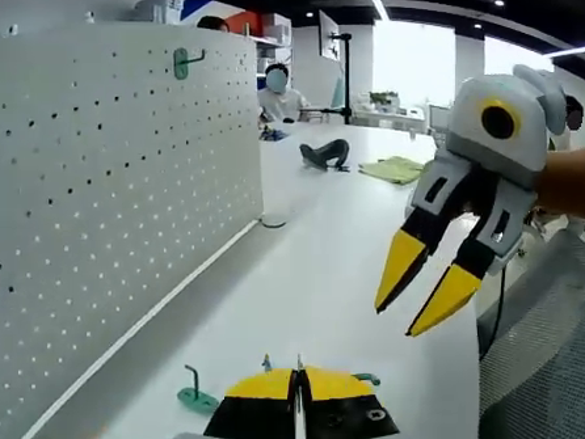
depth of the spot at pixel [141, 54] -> Roughly 24.2 centimetres
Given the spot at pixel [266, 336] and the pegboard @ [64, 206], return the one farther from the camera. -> The spot at pixel [266, 336]
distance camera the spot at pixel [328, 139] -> Roughly 138.7 centimetres
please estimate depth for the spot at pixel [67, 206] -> Roughly 20.7 centimetres
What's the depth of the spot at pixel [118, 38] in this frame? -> Roughly 20.7 centimetres
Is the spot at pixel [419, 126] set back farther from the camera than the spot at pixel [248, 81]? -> Yep
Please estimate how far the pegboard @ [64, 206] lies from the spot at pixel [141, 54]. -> Roughly 18.7 centimetres
